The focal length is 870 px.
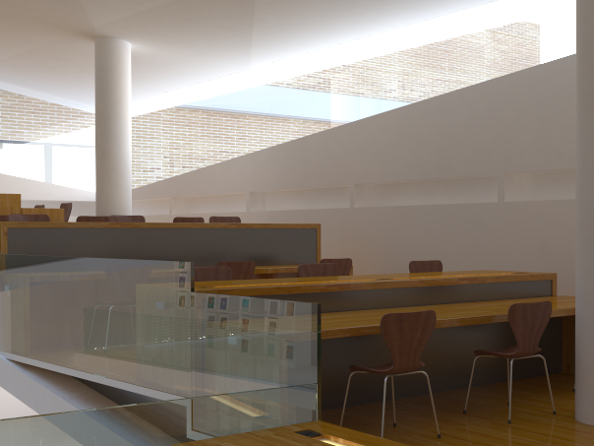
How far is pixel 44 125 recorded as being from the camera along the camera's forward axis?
48.4 feet

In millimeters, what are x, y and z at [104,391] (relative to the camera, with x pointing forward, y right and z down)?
(6190, -1348, 1184)

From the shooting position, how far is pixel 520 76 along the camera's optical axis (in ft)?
25.4

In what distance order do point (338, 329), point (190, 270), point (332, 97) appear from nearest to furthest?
point (338, 329) → point (190, 270) → point (332, 97)

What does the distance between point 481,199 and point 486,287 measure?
2271 mm

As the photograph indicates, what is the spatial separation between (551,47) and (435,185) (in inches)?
76.5

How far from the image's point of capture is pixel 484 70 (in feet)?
27.2

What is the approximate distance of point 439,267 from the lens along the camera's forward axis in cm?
751

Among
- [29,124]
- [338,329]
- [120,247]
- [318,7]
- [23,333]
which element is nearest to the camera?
[338,329]

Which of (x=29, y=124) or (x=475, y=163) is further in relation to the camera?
(x=29, y=124)

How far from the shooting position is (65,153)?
49.0 ft

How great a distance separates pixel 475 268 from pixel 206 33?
4.15 m

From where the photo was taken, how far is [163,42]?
10659mm

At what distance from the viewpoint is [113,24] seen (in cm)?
1009

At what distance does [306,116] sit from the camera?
10.7 m

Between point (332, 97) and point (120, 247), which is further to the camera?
point (332, 97)

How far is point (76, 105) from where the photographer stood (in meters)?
15.1

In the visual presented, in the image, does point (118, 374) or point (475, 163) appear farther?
point (475, 163)

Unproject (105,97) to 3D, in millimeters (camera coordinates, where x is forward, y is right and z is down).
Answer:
(10678, -2290, -1497)

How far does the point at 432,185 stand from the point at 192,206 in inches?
204

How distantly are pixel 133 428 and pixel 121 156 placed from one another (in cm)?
743

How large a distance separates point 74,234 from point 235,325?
332 centimetres

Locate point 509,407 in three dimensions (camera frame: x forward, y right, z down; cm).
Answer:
(495, 123, 106)
